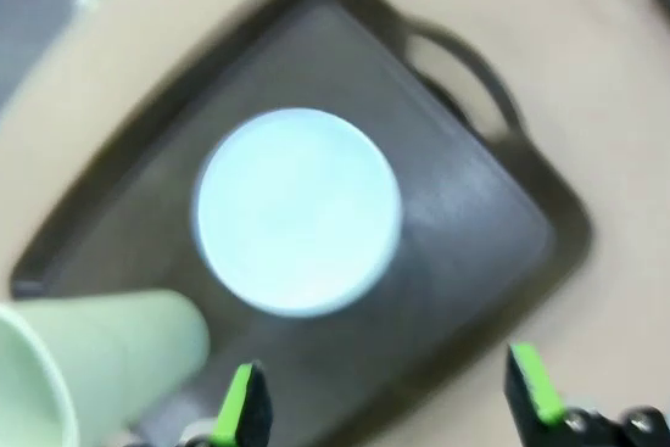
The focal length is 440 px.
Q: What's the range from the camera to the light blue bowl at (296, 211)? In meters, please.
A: 0.246 m.
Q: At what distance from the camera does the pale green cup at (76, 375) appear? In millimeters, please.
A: 149 mm.
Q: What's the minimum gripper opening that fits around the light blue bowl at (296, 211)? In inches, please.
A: 4.6 in.
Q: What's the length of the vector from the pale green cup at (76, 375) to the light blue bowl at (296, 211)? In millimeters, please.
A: 145 mm.
